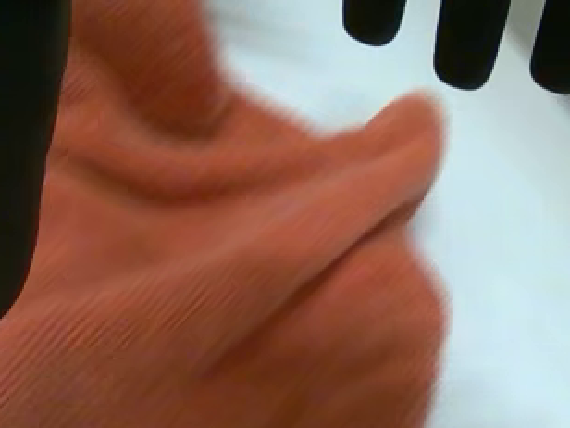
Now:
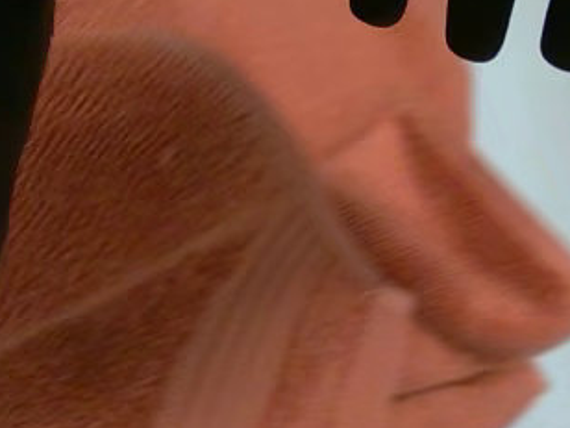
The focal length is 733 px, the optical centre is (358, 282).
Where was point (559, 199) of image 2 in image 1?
out of view
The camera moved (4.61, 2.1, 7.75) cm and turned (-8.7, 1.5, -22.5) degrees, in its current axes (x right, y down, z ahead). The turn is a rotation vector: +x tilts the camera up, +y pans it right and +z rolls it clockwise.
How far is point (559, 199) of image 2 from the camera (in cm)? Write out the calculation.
Same point in image 1: out of view, so can't triangulate
Depth by eye ≈ 46.1 cm
